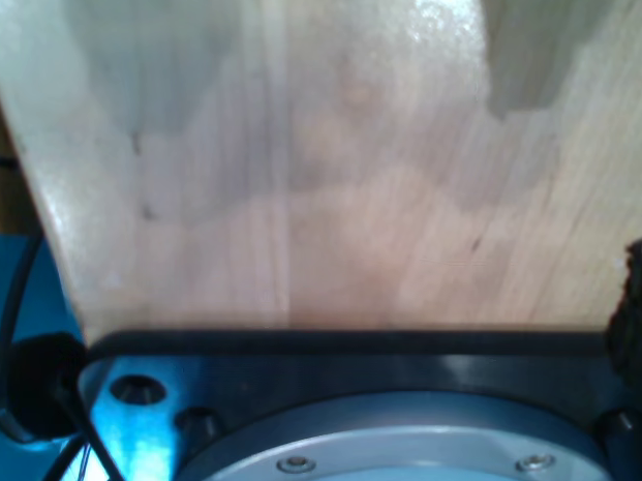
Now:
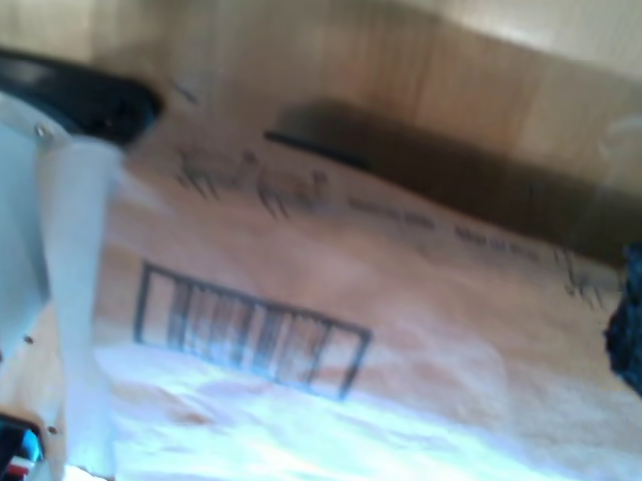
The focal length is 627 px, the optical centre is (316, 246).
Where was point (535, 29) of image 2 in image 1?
out of view
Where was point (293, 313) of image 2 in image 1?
out of view
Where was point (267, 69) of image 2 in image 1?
out of view
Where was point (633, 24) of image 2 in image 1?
out of view
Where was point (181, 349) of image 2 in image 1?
out of view
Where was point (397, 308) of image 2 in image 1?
out of view
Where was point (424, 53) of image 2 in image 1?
out of view
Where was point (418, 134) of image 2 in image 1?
out of view
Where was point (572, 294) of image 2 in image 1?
out of view
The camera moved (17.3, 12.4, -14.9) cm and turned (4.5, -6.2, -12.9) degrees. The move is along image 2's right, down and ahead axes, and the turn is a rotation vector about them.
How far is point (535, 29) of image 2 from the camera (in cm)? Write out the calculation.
In image 1: out of view, so can't triangulate
Depth ~ 23.1 cm
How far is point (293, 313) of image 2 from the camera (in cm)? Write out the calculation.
In image 1: out of view, so can't triangulate
Depth ~ 19.9 cm
